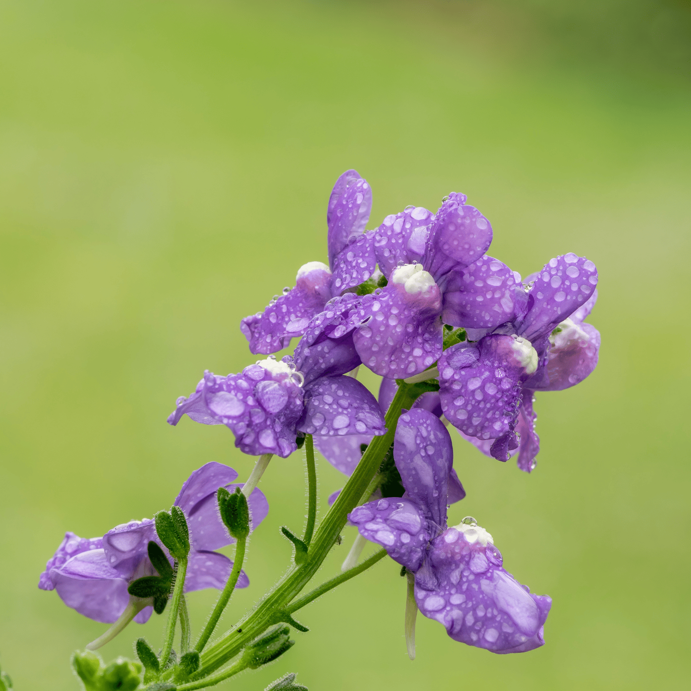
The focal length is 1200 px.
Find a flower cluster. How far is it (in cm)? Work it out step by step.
Pixel: (379, 443)
Endpoints: (85, 663), (570, 253)
Apparent span = √((570 − 85)² + (663 − 253)²) = 635 px
Physical span ≈ 5.2 cm
Depth = focal length × physical span ÷ apparent span = 1200 × 5.2 ÷ 635 = 9.8 cm
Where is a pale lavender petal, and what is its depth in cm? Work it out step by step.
Pixel: (479, 595)
Endpoints: (432, 547), (532, 648)
Apparent span = √((532 − 432)² + (648 − 547)²) = 142 px
Physical span ≈ 1.1 cm
Depth = focal length × physical span ÷ apparent span = 1200 × 1.1 ÷ 142 = 9.3 cm
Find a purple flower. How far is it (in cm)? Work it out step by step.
Pixel: (450, 552)
Endpoints: (396, 430), (510, 652)
Apparent span = √((510 − 396)² + (652 − 430)²) = 250 px
Physical span ≈ 2.0 cm
Depth = focal length × physical span ÷ apparent span = 1200 × 2.0 ÷ 250 = 9.6 cm
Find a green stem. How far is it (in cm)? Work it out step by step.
Pixel: (317, 547)
Endpoints: (199, 677), (423, 387)
Apparent span = √((423 − 199)² + (677 − 387)²) = 366 px
Physical span ≈ 3.0 cm
Depth = focal length × physical span ÷ apparent span = 1200 × 3.0 ÷ 366 = 9.8 cm
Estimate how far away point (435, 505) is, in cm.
9.8
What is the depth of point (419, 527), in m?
0.10
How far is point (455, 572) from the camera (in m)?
0.10
